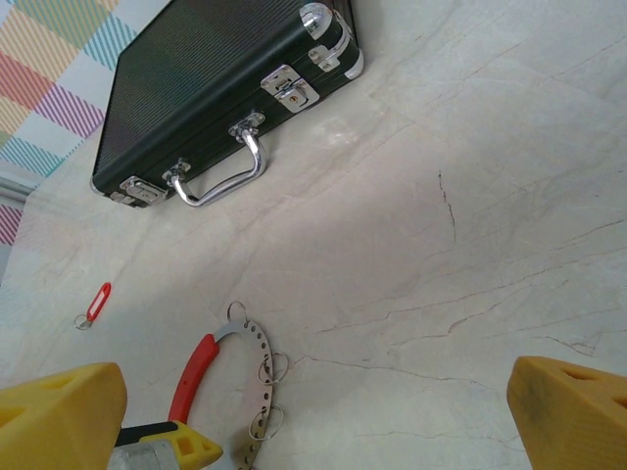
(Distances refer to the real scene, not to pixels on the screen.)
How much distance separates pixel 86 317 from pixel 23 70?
1.412ft

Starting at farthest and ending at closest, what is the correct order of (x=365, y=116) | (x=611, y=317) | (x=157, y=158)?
(x=157, y=158) > (x=365, y=116) > (x=611, y=317)

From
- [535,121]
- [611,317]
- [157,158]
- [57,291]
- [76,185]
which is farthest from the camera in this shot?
[76,185]

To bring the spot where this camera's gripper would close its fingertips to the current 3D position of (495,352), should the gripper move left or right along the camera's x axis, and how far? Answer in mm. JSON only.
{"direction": "right", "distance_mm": 84}

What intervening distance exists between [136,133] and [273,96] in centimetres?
15.1

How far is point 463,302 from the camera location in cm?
19.2

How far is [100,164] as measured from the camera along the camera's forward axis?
39.0cm

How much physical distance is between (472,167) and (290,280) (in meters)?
0.137

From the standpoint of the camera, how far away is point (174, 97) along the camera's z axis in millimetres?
329

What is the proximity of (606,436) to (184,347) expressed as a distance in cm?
30.1

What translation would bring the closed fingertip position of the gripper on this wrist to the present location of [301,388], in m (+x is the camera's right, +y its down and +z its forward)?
(-0.006, 0.058, 0.142)

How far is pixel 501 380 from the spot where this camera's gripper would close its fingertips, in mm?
119

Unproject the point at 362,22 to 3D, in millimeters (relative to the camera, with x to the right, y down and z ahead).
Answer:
(44, -174, 309)

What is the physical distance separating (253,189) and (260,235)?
0.047m

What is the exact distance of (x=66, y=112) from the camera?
672 mm

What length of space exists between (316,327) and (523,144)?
15.6 centimetres

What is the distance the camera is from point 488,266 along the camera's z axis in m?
0.190

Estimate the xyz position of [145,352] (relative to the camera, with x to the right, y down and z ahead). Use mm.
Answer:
(-149, 107, 350)

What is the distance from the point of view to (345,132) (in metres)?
0.282

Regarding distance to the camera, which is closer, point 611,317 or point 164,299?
point 611,317

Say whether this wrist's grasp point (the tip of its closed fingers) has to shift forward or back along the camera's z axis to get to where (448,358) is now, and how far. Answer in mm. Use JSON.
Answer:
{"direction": "forward", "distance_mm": 95}

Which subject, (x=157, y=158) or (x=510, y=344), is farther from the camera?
(x=157, y=158)

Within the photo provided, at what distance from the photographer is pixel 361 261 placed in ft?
0.779

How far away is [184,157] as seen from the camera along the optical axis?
13.77 inches

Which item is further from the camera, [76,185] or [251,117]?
[76,185]

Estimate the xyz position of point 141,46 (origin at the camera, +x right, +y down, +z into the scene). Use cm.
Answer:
(-18.7, -21.3, 42.8)

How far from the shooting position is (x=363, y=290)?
0.755ft
